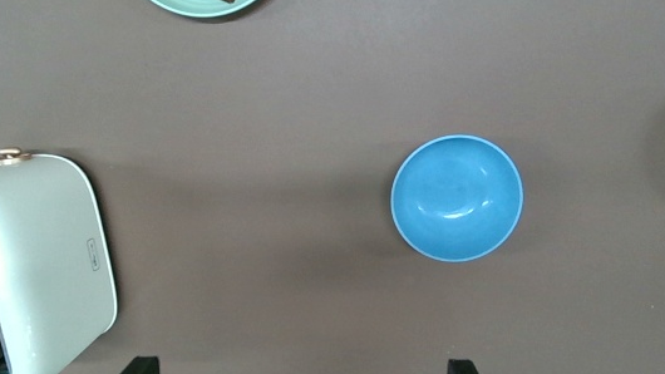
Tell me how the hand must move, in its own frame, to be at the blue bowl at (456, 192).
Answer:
14 cm right, 2 cm up and 38 cm forward
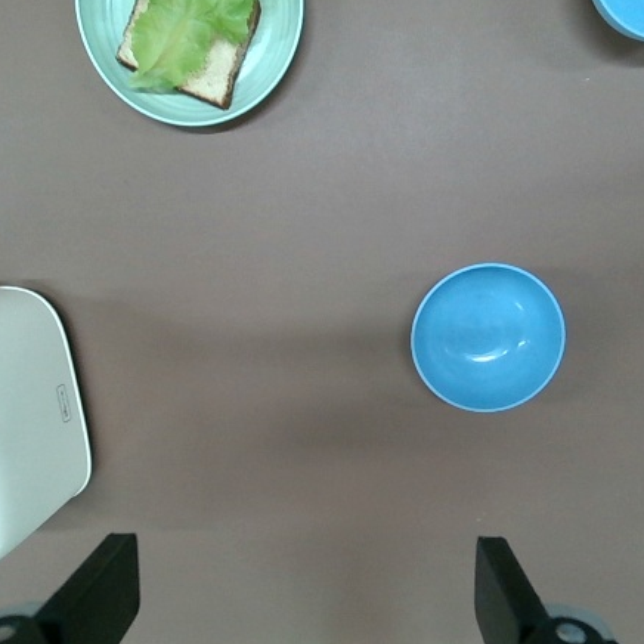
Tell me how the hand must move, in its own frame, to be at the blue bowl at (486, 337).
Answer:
14 cm right, 2 cm up and 38 cm forward
